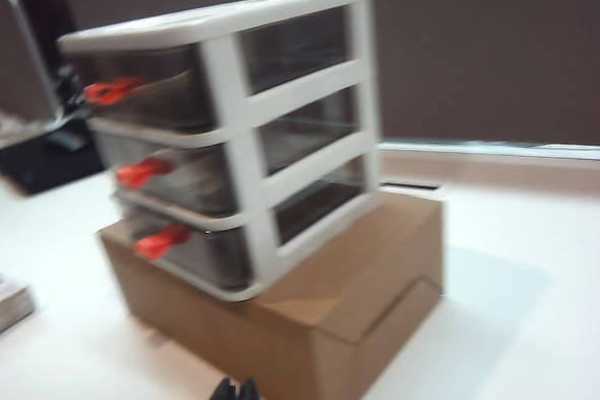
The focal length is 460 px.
Would the white lid at pixel column 178, row 28 be in the half of this photo touching the neighbouring image if the neighbour went on the left?
Yes.
Should the camera swing left or right to bring the white lid at pixel column 178, row 28 toward the centre of the view?
Left.
